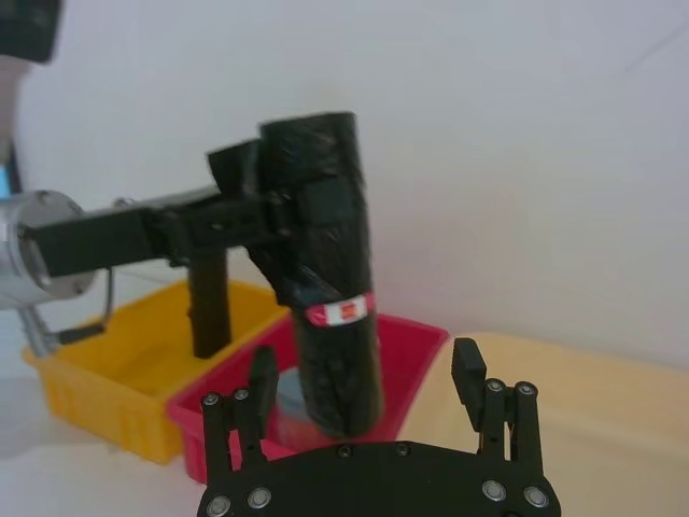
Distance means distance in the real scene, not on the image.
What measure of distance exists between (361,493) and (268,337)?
0.350 meters

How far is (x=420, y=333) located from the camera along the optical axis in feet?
1.494

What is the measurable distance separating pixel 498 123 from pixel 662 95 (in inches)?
5.11

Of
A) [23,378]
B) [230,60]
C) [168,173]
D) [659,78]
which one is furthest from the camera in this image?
[168,173]

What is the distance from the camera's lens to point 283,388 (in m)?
0.327

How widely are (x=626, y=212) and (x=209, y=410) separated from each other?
41.0cm

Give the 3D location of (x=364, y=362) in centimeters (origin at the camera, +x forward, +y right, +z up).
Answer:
(20.8, 1.1, -5.1)

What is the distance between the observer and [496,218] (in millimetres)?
446

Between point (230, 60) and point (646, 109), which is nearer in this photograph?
point (646, 109)

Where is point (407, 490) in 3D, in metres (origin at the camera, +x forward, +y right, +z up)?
(0.101, 0.016, -0.056)

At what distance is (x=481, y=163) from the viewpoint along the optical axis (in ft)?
1.422

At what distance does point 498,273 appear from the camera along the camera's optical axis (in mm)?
466

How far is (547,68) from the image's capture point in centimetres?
37.8

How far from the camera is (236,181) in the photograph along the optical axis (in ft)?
0.604

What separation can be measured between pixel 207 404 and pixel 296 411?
0.626ft

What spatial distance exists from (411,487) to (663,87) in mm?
401

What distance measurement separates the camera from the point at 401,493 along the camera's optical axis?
10.1 cm

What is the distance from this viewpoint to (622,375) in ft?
1.260

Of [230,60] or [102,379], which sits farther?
[230,60]

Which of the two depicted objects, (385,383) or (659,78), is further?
(385,383)

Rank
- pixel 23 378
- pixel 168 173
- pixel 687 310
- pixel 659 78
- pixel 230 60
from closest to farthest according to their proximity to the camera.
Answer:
pixel 659 78
pixel 687 310
pixel 23 378
pixel 230 60
pixel 168 173

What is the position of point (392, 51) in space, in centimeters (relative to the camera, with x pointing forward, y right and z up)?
(43.1, 5.1, 21.3)

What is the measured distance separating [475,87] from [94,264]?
36.8cm
